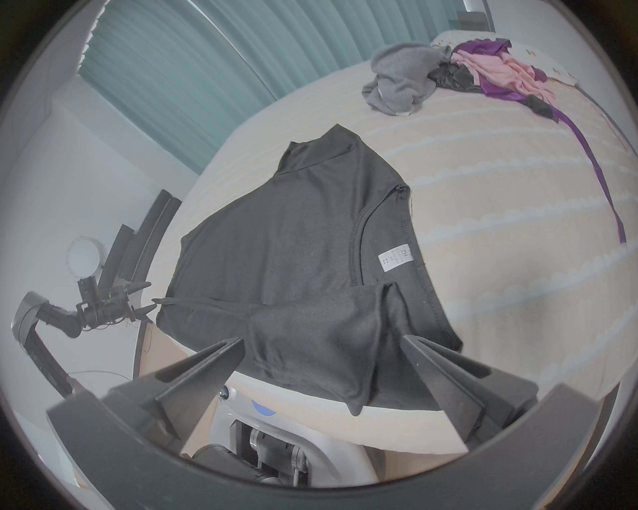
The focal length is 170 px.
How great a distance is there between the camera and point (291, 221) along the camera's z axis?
0.845 ft

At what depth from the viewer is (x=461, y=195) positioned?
0.153 meters

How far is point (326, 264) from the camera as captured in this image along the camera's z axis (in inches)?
7.79

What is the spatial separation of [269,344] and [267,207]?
0.234m

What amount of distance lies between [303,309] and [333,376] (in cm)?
7.1

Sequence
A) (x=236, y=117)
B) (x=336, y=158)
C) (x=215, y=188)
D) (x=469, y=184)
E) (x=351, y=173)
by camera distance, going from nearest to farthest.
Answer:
(x=469, y=184) < (x=351, y=173) < (x=336, y=158) < (x=215, y=188) < (x=236, y=117)

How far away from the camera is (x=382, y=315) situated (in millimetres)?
132

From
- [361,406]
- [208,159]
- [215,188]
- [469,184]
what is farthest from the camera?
[208,159]

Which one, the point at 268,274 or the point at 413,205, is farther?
the point at 268,274

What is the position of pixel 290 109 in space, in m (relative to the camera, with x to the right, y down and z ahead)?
(-0.124, -0.643, 0.614)

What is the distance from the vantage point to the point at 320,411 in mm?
132

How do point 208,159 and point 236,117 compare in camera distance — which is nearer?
point 236,117

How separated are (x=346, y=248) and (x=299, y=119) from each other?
528 mm

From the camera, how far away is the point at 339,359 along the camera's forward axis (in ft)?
0.427

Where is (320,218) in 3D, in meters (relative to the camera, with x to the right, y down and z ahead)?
(0.003, -0.049, 0.231)

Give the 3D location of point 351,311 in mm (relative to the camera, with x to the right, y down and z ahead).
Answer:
(30, 50, 147)

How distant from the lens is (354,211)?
0.205 meters

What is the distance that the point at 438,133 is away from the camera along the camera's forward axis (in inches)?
7.88

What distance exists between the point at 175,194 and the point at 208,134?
93.5 cm

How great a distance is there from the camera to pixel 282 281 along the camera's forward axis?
21.8 centimetres

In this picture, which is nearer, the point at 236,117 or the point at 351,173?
the point at 351,173

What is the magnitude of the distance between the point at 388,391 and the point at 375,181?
225 millimetres

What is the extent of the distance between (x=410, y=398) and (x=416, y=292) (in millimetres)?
90
